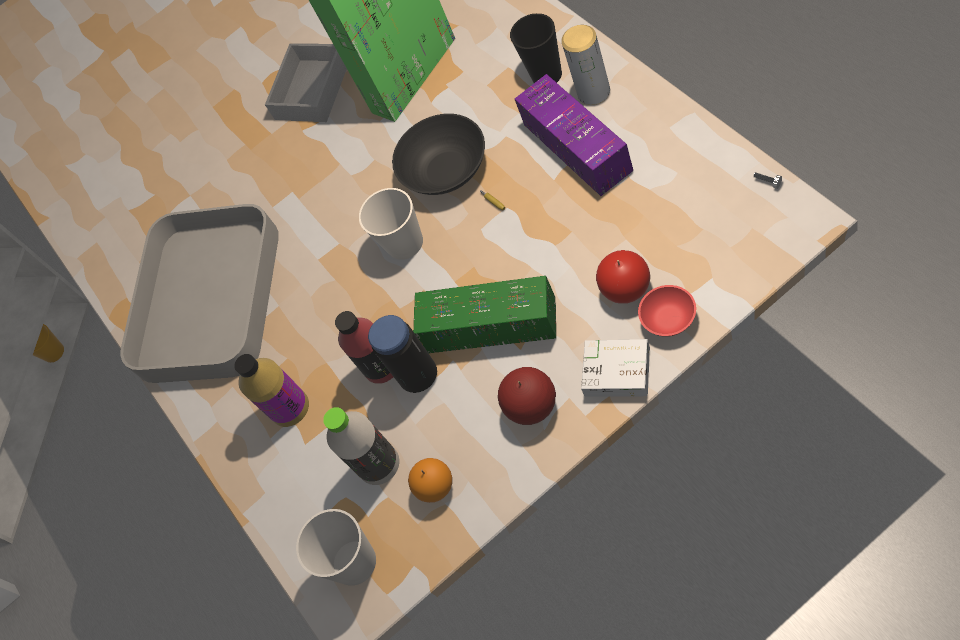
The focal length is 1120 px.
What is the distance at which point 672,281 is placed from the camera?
5.212 ft

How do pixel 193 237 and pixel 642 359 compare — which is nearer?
pixel 642 359

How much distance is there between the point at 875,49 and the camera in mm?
2512

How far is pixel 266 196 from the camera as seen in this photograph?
1870 millimetres

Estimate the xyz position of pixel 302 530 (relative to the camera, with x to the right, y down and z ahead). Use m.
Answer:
(-0.231, 0.274, 1.457)

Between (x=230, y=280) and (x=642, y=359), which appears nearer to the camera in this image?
(x=642, y=359)

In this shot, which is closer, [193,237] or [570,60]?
[570,60]

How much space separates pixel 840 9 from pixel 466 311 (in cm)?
150.0

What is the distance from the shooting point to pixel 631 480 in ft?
7.191

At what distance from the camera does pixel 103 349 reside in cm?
270.5

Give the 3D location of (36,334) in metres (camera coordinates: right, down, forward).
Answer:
(-1.029, 0.034, 2.595)

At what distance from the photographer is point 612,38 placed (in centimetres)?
273.4

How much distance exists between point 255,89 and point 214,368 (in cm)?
57.4

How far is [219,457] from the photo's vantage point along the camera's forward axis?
165.4cm

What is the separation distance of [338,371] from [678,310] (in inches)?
20.00

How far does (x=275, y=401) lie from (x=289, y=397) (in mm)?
25

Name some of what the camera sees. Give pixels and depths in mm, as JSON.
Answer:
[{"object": "jar", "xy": [402, 353], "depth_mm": 1512}, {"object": "tray", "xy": [306, 83], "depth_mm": 1965}]

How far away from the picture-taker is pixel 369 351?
1.561 metres
